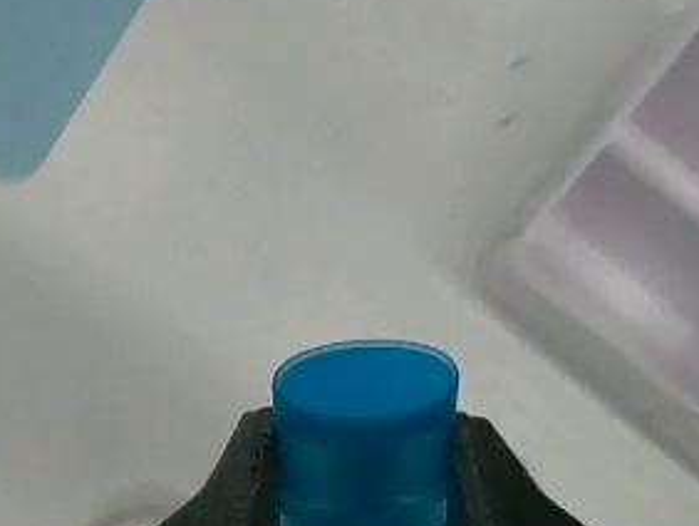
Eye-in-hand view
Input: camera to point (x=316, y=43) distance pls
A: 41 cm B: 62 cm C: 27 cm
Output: A
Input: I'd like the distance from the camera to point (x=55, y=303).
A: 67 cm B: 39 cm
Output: B
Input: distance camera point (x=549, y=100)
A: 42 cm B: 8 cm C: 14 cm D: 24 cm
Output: A
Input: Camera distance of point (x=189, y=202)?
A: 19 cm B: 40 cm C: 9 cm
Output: B
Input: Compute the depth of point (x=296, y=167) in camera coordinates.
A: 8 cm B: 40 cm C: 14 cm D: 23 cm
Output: B
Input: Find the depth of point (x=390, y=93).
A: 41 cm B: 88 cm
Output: A
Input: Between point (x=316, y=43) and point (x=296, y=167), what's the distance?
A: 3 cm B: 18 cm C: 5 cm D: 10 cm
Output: C
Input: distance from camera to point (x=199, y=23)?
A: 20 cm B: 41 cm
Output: B
